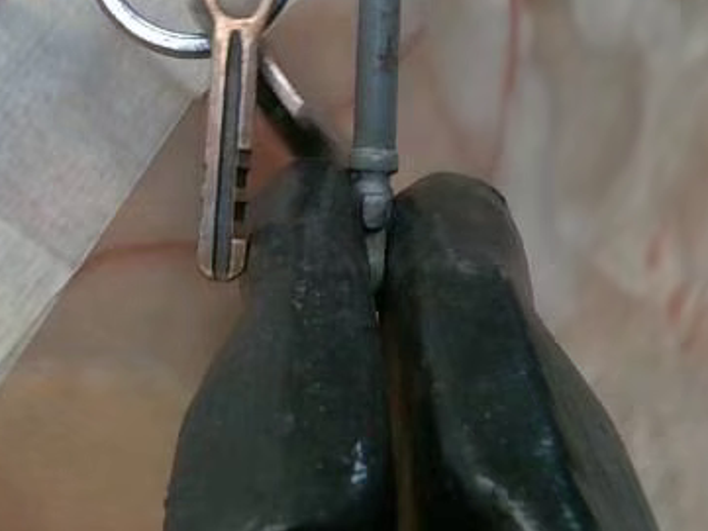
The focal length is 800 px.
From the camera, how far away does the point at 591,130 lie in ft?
0.71

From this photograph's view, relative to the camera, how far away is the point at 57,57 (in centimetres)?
11.1

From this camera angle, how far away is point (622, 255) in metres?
0.23

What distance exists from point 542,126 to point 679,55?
88mm

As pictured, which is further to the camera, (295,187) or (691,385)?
(691,385)

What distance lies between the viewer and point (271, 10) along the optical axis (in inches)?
4.09

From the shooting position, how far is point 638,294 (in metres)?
0.24

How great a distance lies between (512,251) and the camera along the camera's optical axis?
0.267 ft

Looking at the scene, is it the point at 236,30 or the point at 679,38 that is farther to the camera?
the point at 679,38

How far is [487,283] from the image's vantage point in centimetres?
7.2

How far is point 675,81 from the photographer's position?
25.5 cm

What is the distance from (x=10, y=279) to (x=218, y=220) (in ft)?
0.10

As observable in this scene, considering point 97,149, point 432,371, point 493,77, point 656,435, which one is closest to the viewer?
point 432,371

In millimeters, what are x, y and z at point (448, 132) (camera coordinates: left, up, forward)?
(-20, 30, 174)

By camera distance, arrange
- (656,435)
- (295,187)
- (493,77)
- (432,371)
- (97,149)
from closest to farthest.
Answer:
(432,371), (295,187), (97,149), (493,77), (656,435)

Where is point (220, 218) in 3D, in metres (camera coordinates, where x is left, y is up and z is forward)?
(0.019, 0.007, 0.112)

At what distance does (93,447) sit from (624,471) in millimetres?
83

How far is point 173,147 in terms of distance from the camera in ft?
0.41

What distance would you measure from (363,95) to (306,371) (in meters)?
0.05

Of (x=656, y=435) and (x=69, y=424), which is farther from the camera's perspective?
(x=656, y=435)

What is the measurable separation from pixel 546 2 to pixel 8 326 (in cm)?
15.4

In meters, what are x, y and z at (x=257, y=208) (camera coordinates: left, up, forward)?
(0.012, 0.007, 0.097)
